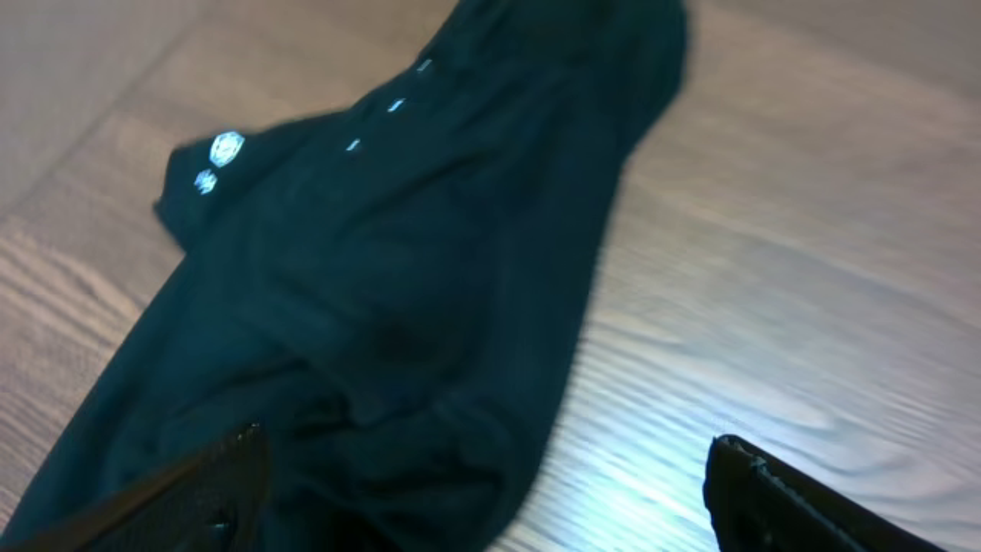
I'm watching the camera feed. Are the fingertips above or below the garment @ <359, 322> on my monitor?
below
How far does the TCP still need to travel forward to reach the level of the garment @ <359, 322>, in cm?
approx. 15.4 centimeters
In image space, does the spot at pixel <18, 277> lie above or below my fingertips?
above
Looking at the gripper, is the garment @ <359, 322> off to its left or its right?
left
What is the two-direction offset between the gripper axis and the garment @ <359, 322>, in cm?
6.9 centimeters to the left, 6.5 centimeters down
